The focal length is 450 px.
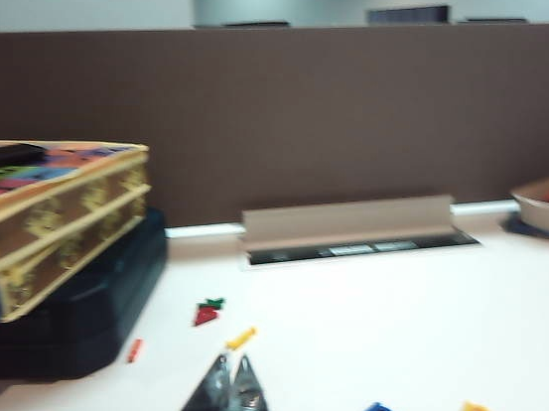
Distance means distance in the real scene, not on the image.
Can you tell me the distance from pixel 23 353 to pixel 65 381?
0.05 meters

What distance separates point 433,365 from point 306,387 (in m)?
0.13

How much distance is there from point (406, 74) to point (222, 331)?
0.50 meters

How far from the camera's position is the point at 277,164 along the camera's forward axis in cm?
74.6

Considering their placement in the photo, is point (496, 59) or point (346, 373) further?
point (496, 59)

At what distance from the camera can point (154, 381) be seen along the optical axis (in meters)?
0.44

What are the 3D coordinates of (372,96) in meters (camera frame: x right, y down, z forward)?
(0.160, -0.178, 0.732)

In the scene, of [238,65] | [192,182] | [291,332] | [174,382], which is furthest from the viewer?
[192,182]

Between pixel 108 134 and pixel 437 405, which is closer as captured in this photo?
pixel 437 405

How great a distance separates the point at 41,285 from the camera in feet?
1.39

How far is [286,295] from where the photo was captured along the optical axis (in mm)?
584

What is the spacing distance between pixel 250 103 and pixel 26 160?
33.3 cm

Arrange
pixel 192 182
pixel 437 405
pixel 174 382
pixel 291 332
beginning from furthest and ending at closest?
pixel 192 182 → pixel 291 332 → pixel 174 382 → pixel 437 405

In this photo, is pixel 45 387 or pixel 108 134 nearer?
pixel 45 387

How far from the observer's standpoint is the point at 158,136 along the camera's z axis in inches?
27.68

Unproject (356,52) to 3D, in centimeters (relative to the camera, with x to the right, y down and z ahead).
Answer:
(12.9, -24.1, 70.3)

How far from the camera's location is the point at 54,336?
0.42 meters

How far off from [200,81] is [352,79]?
0.24 metres

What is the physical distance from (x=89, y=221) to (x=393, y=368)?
1.115ft

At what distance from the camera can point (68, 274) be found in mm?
459

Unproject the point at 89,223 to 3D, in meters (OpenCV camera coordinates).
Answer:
(-0.200, 0.020, 0.491)

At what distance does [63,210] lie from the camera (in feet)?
1.42

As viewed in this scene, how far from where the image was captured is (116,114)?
682mm
